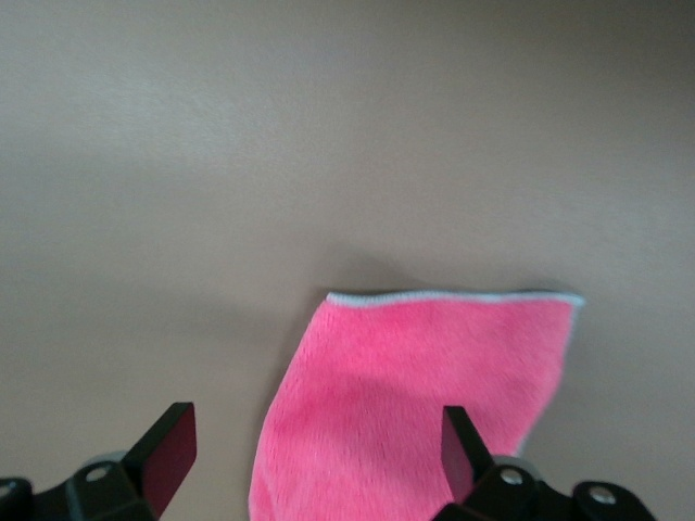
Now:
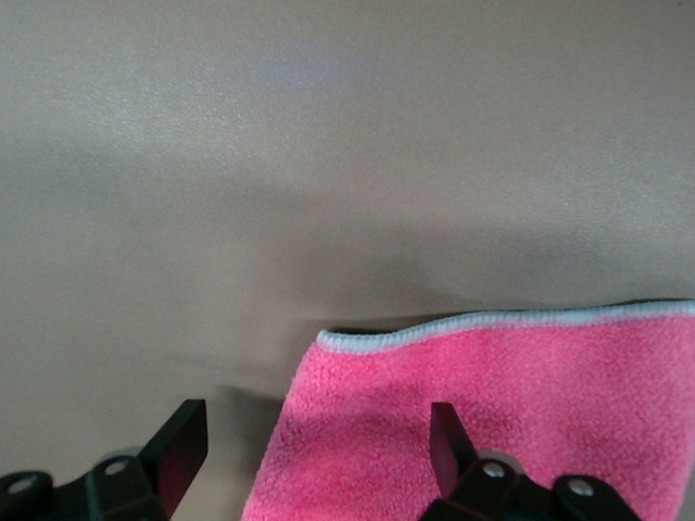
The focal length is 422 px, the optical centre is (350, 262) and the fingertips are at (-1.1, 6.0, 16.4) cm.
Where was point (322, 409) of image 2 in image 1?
[327, 341]
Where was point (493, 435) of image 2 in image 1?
[431, 366]
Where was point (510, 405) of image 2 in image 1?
[443, 348]
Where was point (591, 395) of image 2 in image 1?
[493, 346]
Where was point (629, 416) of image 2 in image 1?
[514, 359]
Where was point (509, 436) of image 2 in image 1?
[441, 367]
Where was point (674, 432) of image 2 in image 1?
[540, 369]
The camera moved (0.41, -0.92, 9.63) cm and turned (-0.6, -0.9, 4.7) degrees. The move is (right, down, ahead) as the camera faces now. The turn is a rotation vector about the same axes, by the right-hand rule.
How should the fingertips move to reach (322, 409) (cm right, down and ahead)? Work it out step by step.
Same point in image 1: (327, 341)
Lens distortion: small
Corrected for the turn = (327, 341) rotated by (0.6, 0.9, -4.7) degrees = (340, 338)
Parallax in y = 338 - 409 = -71 px
Pixels from centre = 338 - 262 = 76 px
Depth = (focal length * move down - pixels from centre * move ahead) / parallax = (422 * (-0.92) - 76 * 9.63) / (-71) = (-388.24 - 731.88) / (-71) = -1120.12 / (-71) = 15.8 cm
Right of the camera = (x - centre x) * depth / focal length = (322 - 350) * 15.8 / 422 = -1.0 cm
Down from the camera = (y - centre y) * depth / focal length = (409 - 262) * 15.8 / 422 = 5.5 cm
From the fingertips = (right, down, depth) - fingertips = (-1.0, 5.5, 15.8) - (-1.1, 6.0, 16.4) = (0.1, -0.5, -0.6) cm
Between the fingers? yes
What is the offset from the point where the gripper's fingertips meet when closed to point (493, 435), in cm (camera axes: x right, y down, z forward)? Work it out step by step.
Same point in image 1: (431, 366)
Lens distortion: small
Corrected for the turn = (431, 366) rotated by (0.6, 0.9, -4.7) degrees = (446, 354)
Parallax in y = 354 - 435 = -81 px
Pixels from centre = 354 - 262 = 92 px
Depth = (focal length * move down - pixels from centre * move ahead) / parallax = (422 * (-0.92) - 92 * 9.63) / (-81) = (-388.24 - 885.96) / (-81) = -1274.2 / (-81) = 15.7 cm
Right of the camera = (x - centre x) * depth / focal length = (493 - 350) * 15.7 / 422 = 5.3 cm
Down from the camera = (y - centre y) * depth / focal length = (435 - 262) * 15.7 / 422 = 6.4 cm
From the fingertips = (right, down, depth) - fingertips = (5.3, 6.4, 15.7) - (-1.1, 6.0, 16.4) = (6.4, 0.4, -0.7) cm
Between the fingers? no
